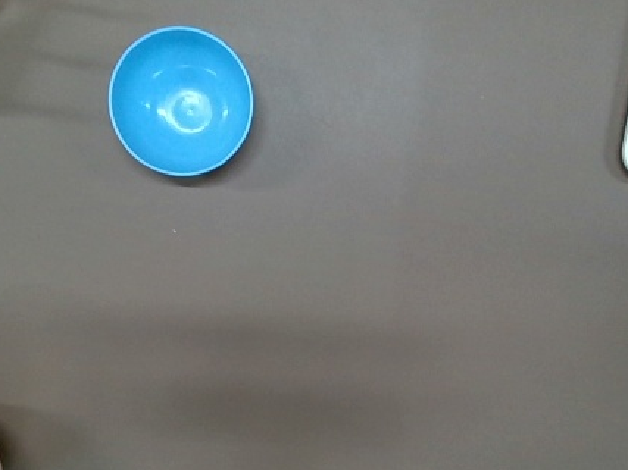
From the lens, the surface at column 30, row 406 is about 23.6 in away.
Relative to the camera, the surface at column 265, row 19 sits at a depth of 22.9 in.
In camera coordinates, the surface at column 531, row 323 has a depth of 24.4 in.
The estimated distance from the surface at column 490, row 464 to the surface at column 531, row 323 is 6.6 in.
